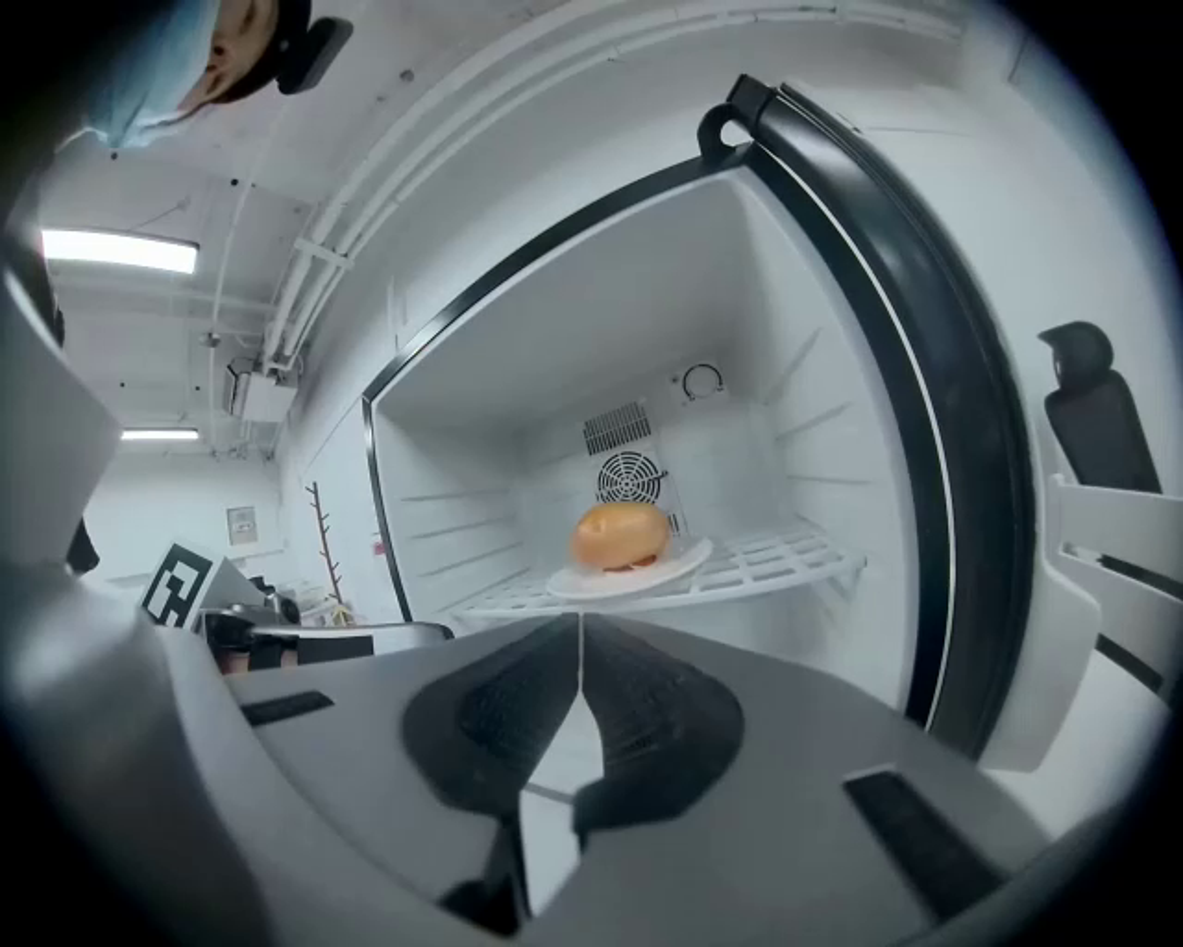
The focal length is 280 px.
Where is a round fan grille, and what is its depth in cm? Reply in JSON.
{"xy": [629, 478], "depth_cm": 34.8}
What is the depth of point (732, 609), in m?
0.30
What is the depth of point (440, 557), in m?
0.28
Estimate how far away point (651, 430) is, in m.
0.34
